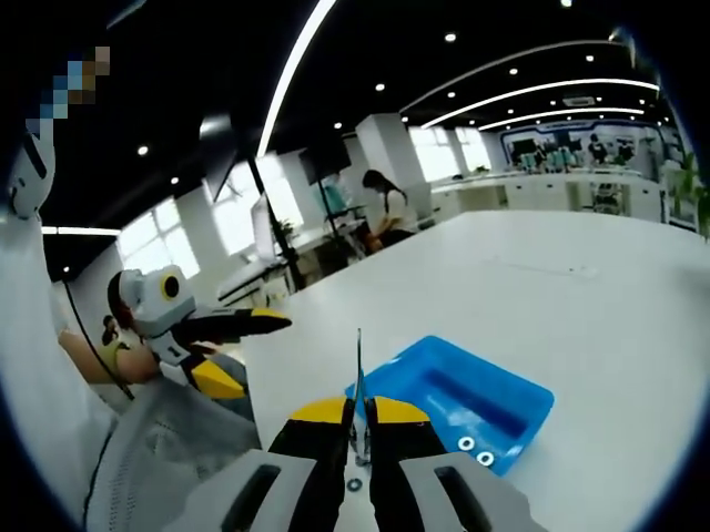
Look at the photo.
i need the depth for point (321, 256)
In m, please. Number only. 2.74
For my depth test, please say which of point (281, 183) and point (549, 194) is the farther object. point (281, 183)
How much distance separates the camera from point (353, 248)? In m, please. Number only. 2.47
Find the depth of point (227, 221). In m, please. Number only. 3.55
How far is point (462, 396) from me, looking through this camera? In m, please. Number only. 0.21
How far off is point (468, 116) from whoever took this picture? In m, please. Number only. 4.27
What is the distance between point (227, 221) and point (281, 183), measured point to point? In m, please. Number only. 1.18
